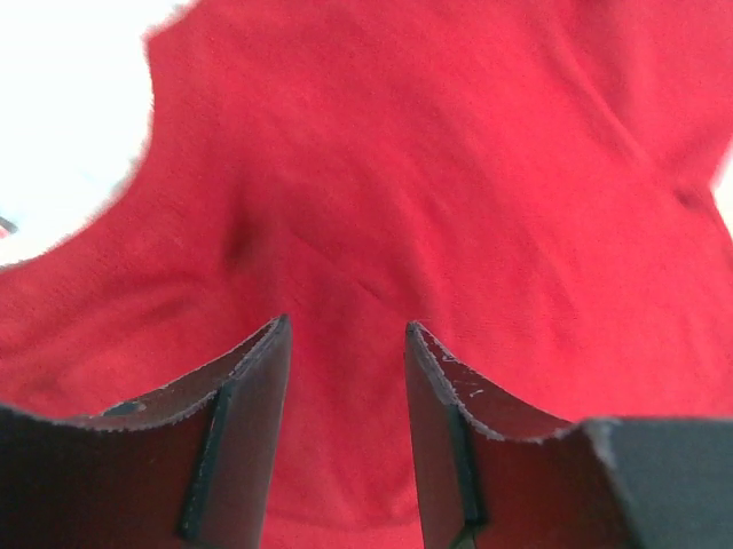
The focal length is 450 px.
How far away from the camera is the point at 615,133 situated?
0.265 metres

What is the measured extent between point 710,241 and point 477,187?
21.1 cm

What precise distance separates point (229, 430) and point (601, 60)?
0.902ft

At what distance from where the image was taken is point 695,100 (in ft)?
0.927

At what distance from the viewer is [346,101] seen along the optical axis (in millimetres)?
204

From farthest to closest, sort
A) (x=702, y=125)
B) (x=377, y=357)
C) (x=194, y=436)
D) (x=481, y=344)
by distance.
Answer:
1. (x=702, y=125)
2. (x=481, y=344)
3. (x=377, y=357)
4. (x=194, y=436)

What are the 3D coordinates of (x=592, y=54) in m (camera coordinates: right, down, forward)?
(0.127, -0.124, 0.246)

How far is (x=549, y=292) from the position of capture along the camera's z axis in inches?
10.88

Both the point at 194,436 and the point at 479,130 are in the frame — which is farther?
the point at 479,130

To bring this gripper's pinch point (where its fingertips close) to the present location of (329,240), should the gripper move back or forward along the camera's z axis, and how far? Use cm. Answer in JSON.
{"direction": "forward", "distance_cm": 6.8}

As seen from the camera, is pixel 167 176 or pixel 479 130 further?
pixel 479 130

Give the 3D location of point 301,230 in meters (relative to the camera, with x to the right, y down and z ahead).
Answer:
(-0.030, -0.022, 0.211)

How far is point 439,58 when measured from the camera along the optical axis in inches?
8.46

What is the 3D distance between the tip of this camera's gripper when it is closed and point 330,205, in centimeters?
8.3

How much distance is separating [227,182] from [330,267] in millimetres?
62

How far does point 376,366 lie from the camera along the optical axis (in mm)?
245

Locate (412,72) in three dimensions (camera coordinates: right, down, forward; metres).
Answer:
(0.023, -0.097, 0.212)

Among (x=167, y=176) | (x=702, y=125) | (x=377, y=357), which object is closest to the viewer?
(x=167, y=176)

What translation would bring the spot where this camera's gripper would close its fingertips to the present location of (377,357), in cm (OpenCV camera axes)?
(1.3, 2.6, 9.5)

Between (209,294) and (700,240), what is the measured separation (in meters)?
0.335

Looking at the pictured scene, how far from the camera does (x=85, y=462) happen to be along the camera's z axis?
4.7 centimetres

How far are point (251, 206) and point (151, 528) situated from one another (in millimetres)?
156

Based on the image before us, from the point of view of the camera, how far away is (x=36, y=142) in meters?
0.168

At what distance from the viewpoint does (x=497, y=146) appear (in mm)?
238

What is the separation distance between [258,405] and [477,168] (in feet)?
0.591

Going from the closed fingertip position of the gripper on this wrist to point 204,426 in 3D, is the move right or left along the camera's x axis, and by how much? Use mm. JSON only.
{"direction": "left", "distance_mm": 20}

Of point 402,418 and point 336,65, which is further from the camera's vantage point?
point 402,418
